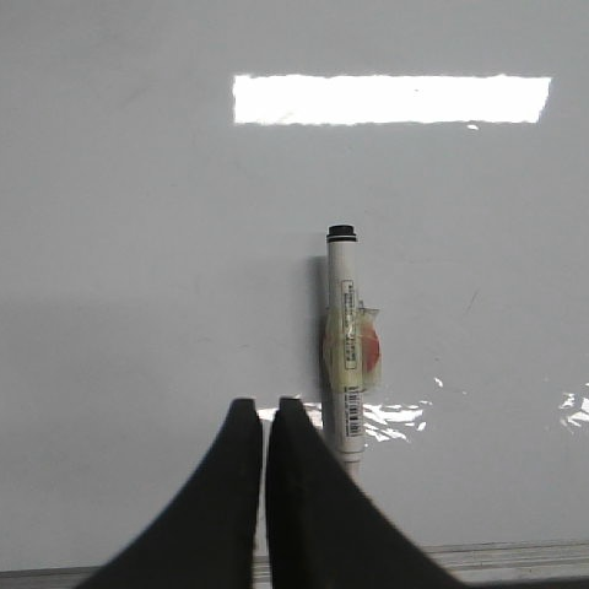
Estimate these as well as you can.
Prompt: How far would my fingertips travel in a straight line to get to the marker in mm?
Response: about 191 millimeters

